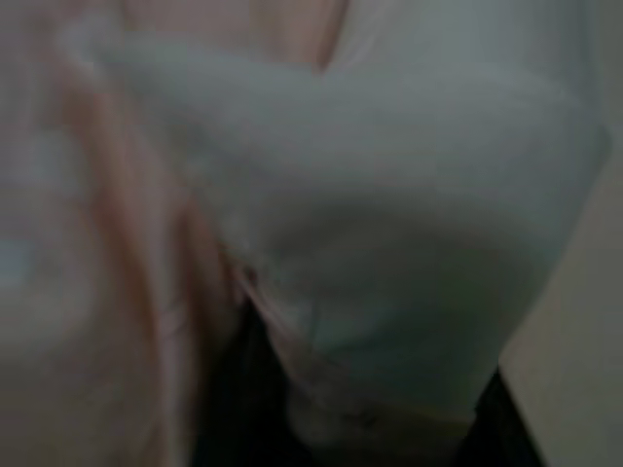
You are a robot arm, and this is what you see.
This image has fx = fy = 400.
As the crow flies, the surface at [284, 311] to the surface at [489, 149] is 4.8 centimeters.
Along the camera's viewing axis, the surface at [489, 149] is 7.4 centimeters out.
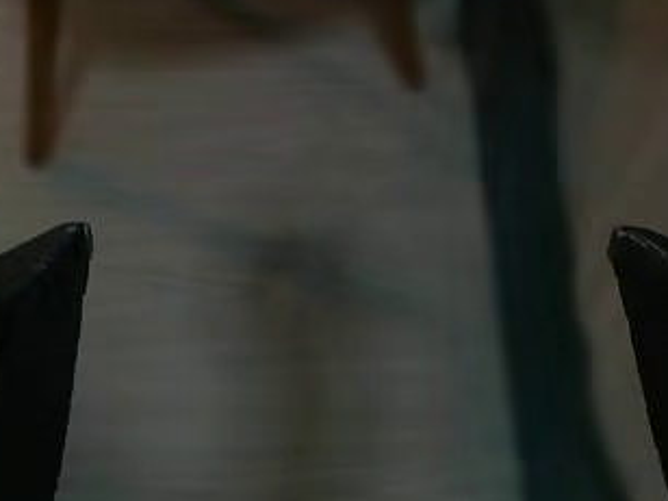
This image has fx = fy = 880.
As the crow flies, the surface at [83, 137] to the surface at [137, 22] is 13.0 centimeters.
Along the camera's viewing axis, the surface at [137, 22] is 84.5 centimeters out.
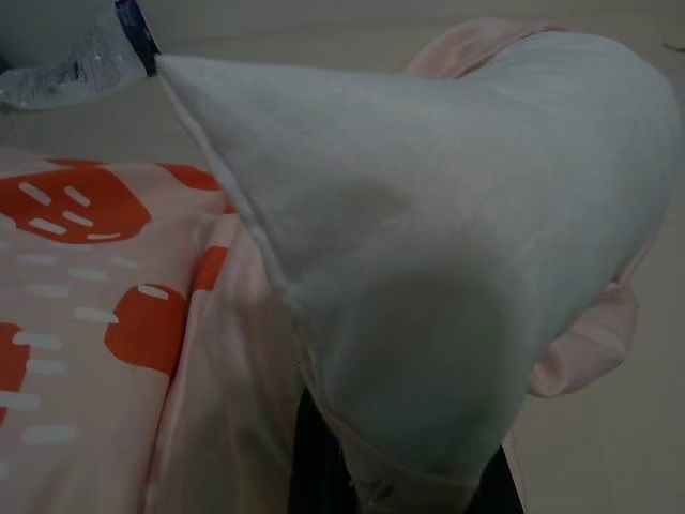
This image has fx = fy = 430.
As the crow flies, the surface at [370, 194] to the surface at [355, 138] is 0.8 centimeters.
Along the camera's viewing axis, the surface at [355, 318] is 6.4 centimeters out.
